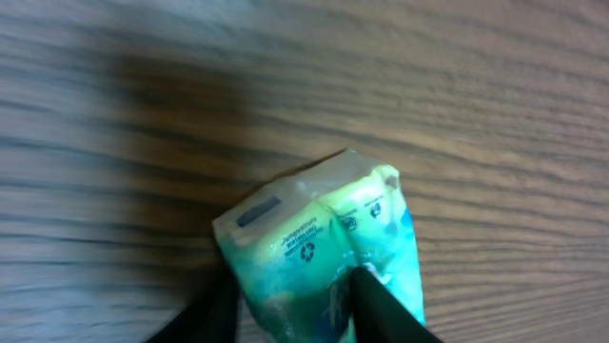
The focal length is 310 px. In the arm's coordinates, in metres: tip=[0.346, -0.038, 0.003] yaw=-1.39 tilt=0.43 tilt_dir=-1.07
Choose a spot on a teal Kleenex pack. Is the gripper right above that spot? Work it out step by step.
Teal Kleenex pack: pixel (322, 224)
Where the gripper would land: (301, 283)
Offset right in the image ≈ 0.003 m
Offset up in the image ≈ 0.023 m
Image right, in the arm's axes = (cos(yaw), sin(yaw)) = (cos(-1.39), sin(-1.39)) = (0.180, -0.984)
Image up, in the arm's axes = (-sin(yaw), cos(yaw)) = (0.984, 0.180)
Move = offset right × image right + offset up × image up = 0.003 × (0.180, -0.984) + 0.023 × (0.984, 0.180) = (0.023, 0.001) m
Goal = tip + move = (0.346, -0.038) + (0.023, 0.001) = (0.369, -0.037) m
Length of the move = √(0.023² + 0.001²) = 0.023 m
Lined up (within 0.02 m)? 0.023 ≥ 0.02, so no
